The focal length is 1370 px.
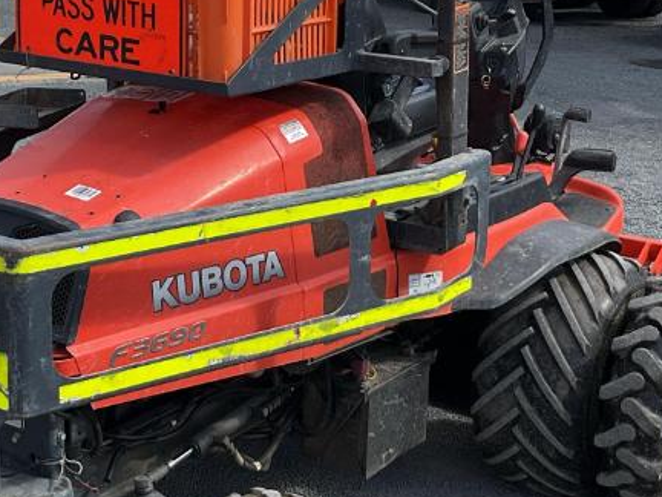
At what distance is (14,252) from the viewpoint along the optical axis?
2841mm

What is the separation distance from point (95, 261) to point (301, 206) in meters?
0.57

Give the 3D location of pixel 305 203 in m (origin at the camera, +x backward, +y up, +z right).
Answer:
(-3.29, 0.11, -0.06)

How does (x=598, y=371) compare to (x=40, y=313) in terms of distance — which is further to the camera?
(x=598, y=371)

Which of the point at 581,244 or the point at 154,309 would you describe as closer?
the point at 154,309

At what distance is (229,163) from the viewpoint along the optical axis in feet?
11.5

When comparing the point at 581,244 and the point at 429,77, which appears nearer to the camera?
the point at 429,77

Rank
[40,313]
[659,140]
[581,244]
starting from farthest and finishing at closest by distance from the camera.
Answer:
[659,140]
[581,244]
[40,313]

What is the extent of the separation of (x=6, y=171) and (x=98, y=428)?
0.75 meters

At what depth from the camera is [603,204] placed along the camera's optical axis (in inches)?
200

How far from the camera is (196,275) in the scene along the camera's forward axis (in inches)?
131

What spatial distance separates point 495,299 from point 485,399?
0.38 meters

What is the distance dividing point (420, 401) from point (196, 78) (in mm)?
1261

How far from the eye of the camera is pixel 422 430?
4099mm

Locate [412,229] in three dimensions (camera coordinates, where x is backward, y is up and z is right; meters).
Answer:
(-3.75, 0.05, 0.22)

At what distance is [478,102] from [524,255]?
617 millimetres

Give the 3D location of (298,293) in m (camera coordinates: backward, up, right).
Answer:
(-3.55, -0.12, -0.09)

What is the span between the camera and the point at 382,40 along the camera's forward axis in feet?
12.6

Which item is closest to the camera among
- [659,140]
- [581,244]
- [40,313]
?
[40,313]

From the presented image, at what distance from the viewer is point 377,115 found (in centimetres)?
408

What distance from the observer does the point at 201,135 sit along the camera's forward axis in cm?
357

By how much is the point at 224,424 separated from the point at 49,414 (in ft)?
1.97

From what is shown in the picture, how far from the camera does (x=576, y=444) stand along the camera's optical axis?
4.17m
